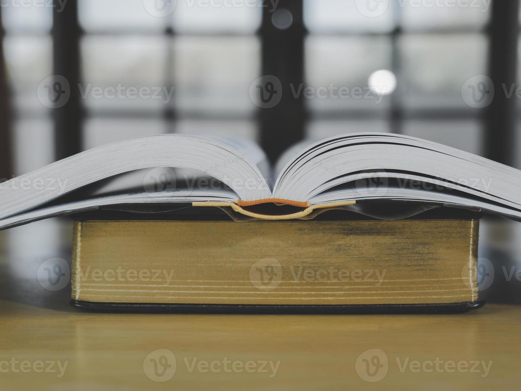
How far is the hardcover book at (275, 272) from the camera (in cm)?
94.2
